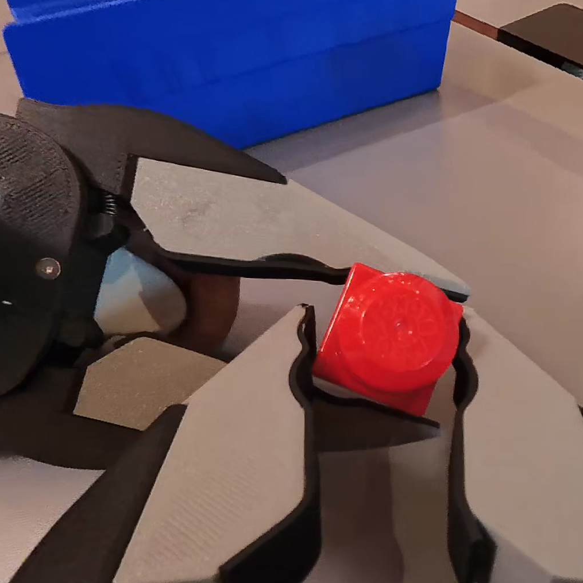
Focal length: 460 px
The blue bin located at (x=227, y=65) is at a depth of 31.9 cm.
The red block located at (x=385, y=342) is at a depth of 9.5 cm.
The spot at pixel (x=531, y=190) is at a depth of 28.9 cm.
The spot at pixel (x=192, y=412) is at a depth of 9.4 cm.
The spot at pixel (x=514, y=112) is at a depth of 35.3 cm.
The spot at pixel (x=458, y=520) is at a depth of 6.6 cm.
